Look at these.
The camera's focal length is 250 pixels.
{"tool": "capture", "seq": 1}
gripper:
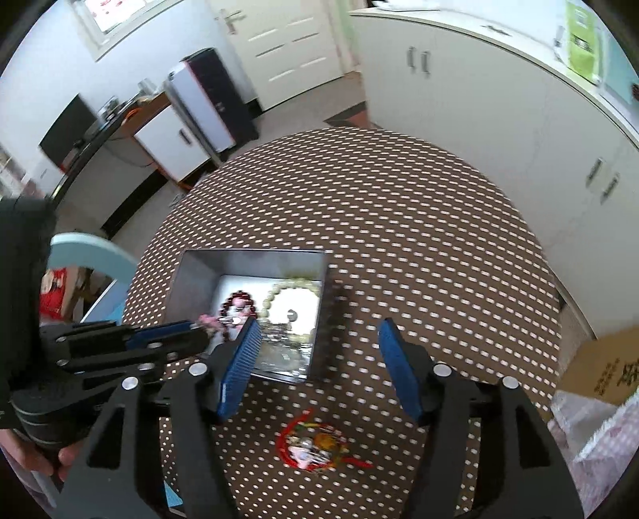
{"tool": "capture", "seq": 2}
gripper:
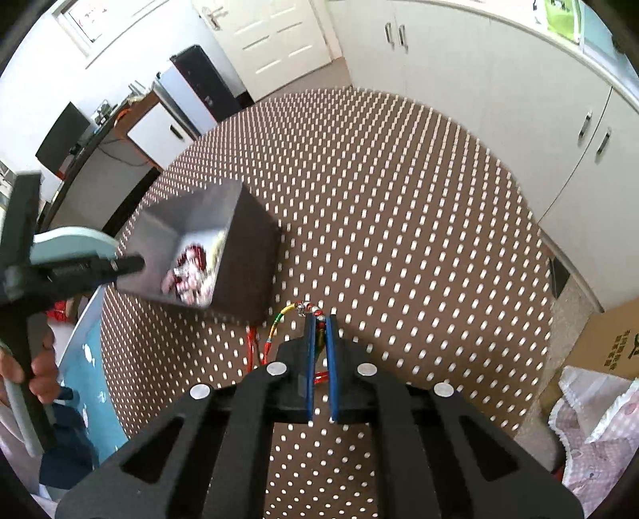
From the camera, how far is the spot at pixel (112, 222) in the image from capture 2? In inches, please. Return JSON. {"value_in": 61.7}
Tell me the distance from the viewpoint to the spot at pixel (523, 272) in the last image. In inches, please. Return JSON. {"value_in": 5.5}
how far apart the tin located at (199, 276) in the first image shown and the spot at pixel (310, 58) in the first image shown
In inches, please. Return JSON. {"value_in": 79.3}
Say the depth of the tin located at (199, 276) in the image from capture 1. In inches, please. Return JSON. {"value_in": 9.0}
